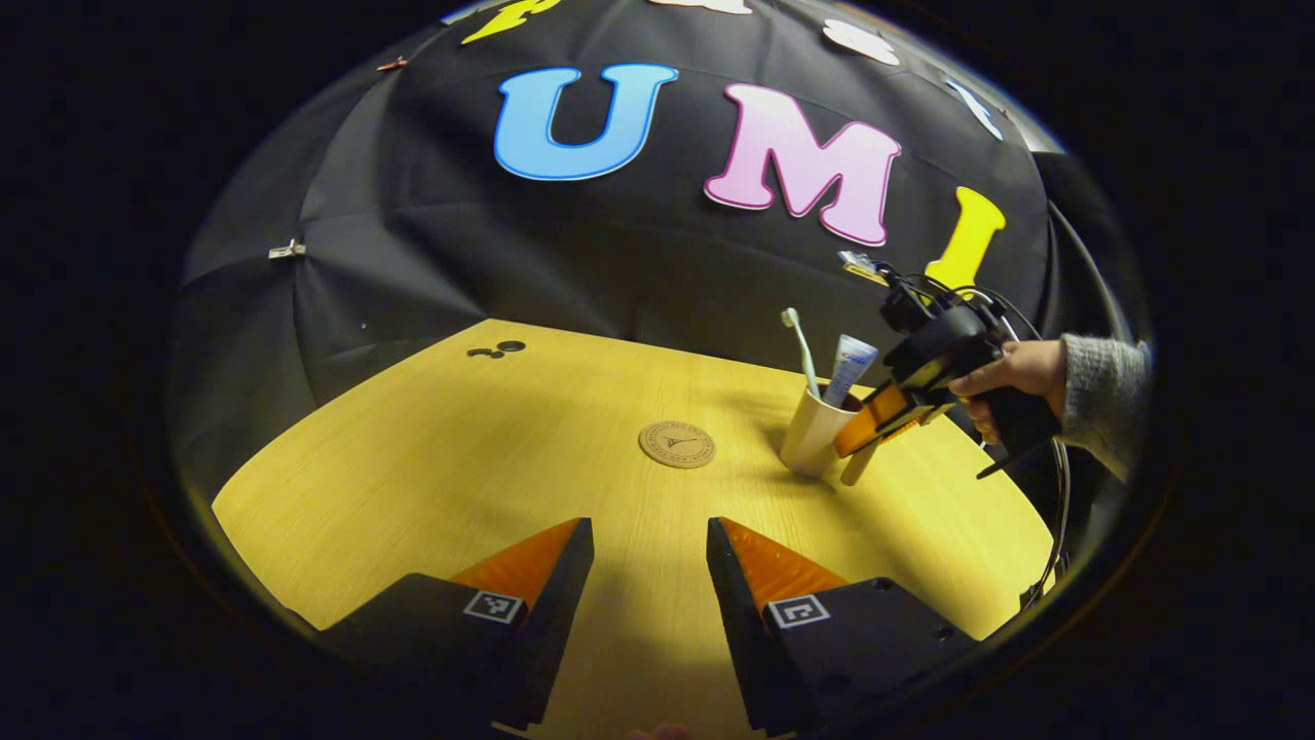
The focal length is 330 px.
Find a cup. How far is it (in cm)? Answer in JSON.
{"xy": [813, 442], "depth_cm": 33.1}
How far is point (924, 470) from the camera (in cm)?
37.2
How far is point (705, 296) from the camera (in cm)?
61.6
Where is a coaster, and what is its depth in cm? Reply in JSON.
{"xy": [678, 445], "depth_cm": 38.1}
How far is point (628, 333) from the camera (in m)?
0.703
